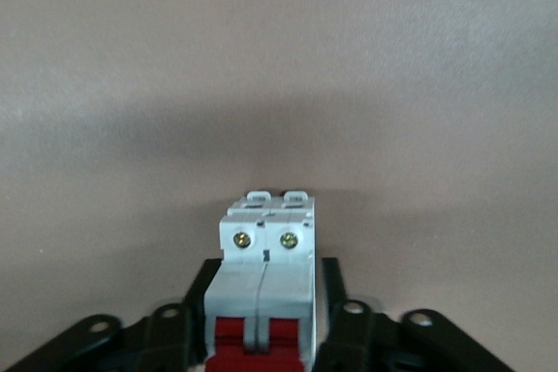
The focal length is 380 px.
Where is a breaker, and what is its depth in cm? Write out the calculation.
Position in the image: (265, 281)
Endpoints: (212, 281), (314, 281)
Apparent span = 314 − 212 = 102 px
Real span ≈ 3.6 cm
Distance from the camera = focal length × real span / apparent span = 380 × 3.6 / 102 = 13.4 cm
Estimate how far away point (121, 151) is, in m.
0.183
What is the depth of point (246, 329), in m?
0.120
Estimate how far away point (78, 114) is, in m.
0.182
